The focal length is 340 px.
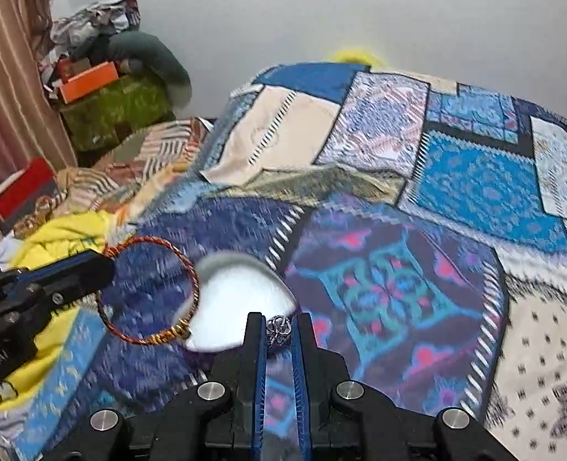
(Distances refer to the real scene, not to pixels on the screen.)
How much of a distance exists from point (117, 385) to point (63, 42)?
1.87 meters

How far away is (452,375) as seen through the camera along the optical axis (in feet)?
0.71

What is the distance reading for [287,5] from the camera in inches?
48.63

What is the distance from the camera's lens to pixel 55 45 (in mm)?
1494

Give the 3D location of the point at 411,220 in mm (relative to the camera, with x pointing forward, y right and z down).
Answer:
(343, 135, -11)

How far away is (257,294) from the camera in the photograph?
27.3 centimetres

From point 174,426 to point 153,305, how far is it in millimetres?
262

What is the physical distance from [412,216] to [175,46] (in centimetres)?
165.6

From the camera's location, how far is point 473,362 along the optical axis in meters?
0.22

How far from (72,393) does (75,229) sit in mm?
341

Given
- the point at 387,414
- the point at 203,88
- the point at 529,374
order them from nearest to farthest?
the point at 387,414 < the point at 529,374 < the point at 203,88

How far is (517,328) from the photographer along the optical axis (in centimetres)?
21.9

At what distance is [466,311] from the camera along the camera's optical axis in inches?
9.38

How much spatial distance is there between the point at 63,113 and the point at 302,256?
1.74 m

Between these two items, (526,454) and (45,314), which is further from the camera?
(526,454)

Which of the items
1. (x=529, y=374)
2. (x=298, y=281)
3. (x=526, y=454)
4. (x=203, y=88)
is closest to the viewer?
(x=526, y=454)

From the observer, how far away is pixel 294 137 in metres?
0.62

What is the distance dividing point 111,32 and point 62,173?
0.87m

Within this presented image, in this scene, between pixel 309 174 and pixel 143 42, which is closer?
pixel 309 174

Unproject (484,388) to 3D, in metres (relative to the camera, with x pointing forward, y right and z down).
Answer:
(0.205, 0.153, 0.117)

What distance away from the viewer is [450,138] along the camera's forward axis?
1.828 ft

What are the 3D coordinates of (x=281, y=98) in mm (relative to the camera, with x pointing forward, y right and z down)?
(666, -4, -271)

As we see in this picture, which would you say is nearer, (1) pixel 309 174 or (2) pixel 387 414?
(2) pixel 387 414
